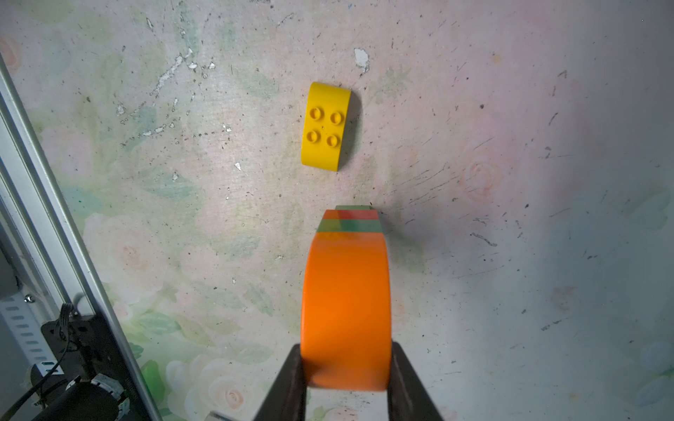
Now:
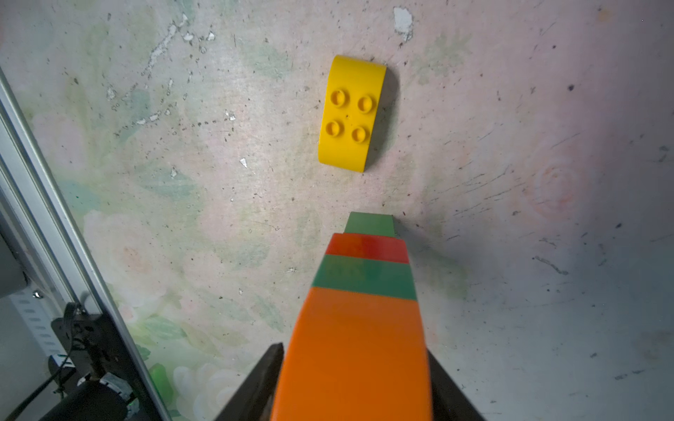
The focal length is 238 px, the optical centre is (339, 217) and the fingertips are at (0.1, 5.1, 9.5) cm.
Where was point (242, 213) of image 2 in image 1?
[235, 210]
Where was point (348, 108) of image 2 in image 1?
[323, 121]
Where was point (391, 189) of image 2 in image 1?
[360, 184]
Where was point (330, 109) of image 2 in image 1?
[310, 122]
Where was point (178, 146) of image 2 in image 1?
[180, 154]
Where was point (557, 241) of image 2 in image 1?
[486, 220]
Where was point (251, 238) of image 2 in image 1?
[244, 230]
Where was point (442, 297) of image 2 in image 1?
[405, 272]
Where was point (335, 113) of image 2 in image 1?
[313, 125]
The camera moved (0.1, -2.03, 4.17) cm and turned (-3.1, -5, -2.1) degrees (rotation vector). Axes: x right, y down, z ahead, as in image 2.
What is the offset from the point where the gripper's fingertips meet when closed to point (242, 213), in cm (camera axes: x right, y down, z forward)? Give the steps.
In image 1: (235, 210)
Lens distortion: small
Without the rotation = (235, 210) rotated by (3.1, 5, 2.1) degrees = (259, 194)
Parallax in y = 194 − 213 = -19 px
Pixels from centre = 194 − 217 = -23 px
Depth = (focal length × move down − pixels from centre × move ahead) ÷ parallax = (238 × (-2.03) − (-23) × 4.17) ÷ (-19) = (-483.14 − (-95.91)) ÷ (-19) = -387.23 ÷ (-19) = 20.4 cm
Right of the camera = (x − centre x) × depth ÷ focal length = (242 − 339) × 20.4 ÷ 238 = -8.3 cm
Down from the camera = (y − centre y) × depth ÷ focal length = (213 − 217) × 20.4 ÷ 238 = -0.3 cm
From the fingertips = (right, down, depth) − fingertips = (-8.3, -0.3, 20.4) − (0.1, 5.1, 9.5) = (-8.4, -5.4, 10.9) cm
Between the fingers? no
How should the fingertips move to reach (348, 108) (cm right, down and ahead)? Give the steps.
In image 1: (323, 121)
Lens distortion: small
Without the rotation = (323, 121) rotated by (3.1, 5, 2.1) degrees = (348, 106)
Parallax in y = 106 − 108 = -2 px, too small to triangulate
Estimated depth ≈ 14.4 cm
Right of the camera ≈ 0.5 cm
Down from the camera ≈ -6.1 cm
From the fingertips = (right, down, depth) − fingertips = (0.5, -6.1, 14.4) − (0.1, 5.1, 9.5) = (0.4, -11.2, 4.9) cm
Between the fingers? no
